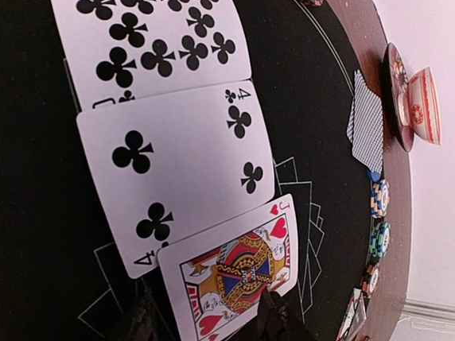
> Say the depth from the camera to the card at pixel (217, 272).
About 11.2 centimetres.
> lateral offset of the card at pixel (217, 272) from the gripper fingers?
0.4 centimetres to the right or so.
